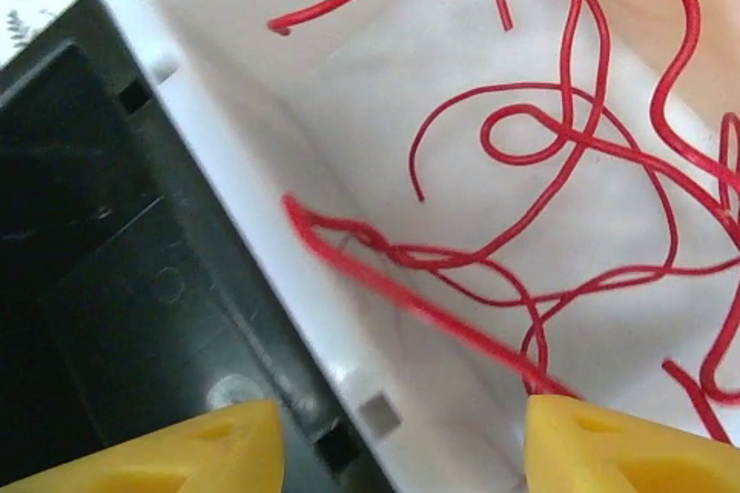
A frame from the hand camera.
The black box located at (40, 229) within 74 millimeters of the fingers' ends? (yes/no)
Not visible? Then just say unknown.
Answer: No.
